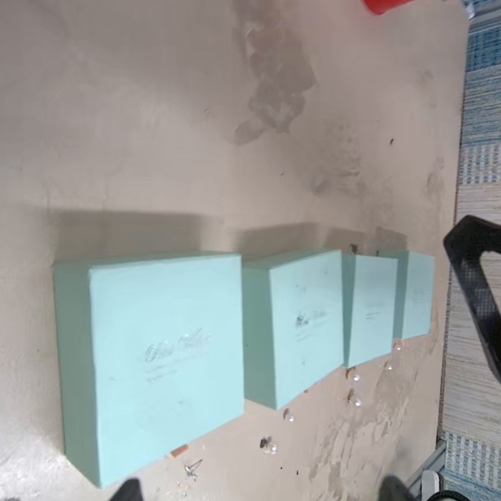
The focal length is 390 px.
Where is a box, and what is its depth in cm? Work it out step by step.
Location: (149, 329)
Edges: (146, 259), (159, 458)
Apparent span = sqrt((159 - 146)^2 + (458 - 259)^2) = 199 px
Actual span ≈ 9.1 cm
Depth = focal length * actual span / apparent span = 390 * 9.1 / 199 = 17.8 cm
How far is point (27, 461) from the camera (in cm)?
17.3
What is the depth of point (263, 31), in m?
0.275
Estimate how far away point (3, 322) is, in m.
0.165
